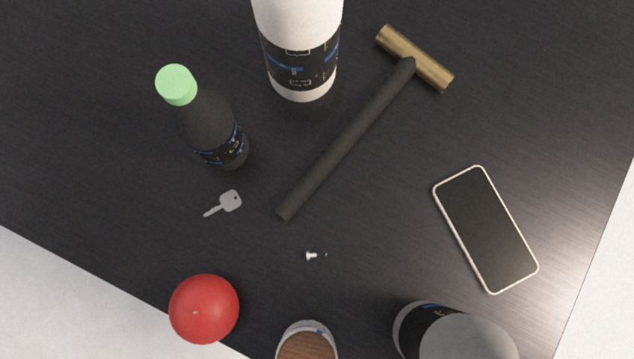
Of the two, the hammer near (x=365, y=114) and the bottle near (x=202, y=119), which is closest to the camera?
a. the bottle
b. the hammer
a
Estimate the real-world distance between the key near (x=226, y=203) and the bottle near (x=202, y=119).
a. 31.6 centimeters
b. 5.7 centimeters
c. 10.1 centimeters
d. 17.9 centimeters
d
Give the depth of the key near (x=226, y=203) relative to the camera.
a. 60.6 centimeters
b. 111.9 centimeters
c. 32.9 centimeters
a
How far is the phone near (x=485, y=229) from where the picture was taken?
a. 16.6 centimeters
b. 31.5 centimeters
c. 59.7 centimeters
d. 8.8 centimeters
c
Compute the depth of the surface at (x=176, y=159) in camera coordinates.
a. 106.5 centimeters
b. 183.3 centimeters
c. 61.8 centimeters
c
